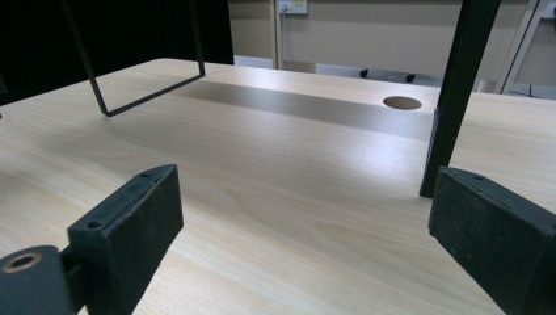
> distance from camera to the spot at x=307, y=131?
346 mm
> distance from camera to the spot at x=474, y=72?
172 mm
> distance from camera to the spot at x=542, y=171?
268 mm
